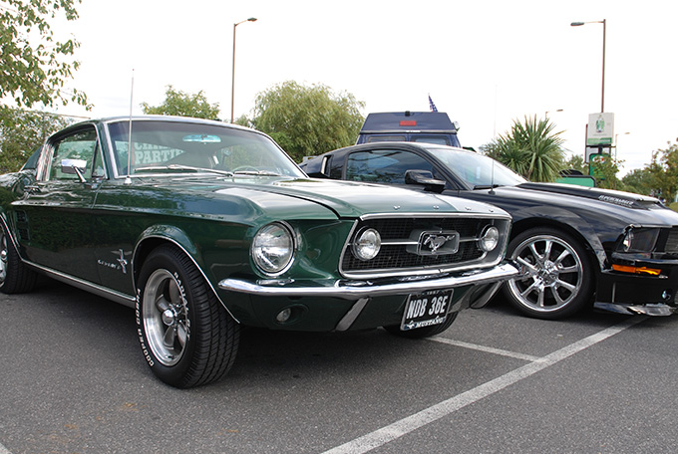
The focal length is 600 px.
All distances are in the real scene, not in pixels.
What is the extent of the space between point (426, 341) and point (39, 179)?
11.7 ft

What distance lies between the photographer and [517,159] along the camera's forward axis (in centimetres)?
1413

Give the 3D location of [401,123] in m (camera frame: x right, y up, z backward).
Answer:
(1.05, 1.73, -10.05)

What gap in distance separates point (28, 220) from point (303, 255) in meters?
3.18

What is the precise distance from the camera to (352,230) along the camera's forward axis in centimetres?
279

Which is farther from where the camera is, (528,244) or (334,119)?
(334,119)

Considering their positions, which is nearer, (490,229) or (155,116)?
(490,229)

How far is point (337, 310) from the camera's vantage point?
9.01 feet

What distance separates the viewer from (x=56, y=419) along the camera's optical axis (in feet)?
8.71

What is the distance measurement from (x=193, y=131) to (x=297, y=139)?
97.6 feet

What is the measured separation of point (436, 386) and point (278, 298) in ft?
3.64

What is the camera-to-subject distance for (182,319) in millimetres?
3109

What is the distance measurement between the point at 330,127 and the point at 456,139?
25.0 metres

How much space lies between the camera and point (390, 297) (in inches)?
112

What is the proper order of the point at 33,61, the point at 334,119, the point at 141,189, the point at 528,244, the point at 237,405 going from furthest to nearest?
the point at 334,119 → the point at 33,61 → the point at 528,244 → the point at 141,189 → the point at 237,405

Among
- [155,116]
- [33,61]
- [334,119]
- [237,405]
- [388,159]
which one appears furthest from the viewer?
[334,119]

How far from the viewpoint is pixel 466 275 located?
328cm

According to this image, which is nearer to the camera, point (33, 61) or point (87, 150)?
point (87, 150)

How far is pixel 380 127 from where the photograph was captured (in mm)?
10164

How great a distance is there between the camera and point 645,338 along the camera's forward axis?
4.39 metres

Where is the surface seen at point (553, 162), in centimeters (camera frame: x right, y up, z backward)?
(512, 153, -1420)

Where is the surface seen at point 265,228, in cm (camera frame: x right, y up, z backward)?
(-33, -1, -268)

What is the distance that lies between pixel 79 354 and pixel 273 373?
49.2 inches
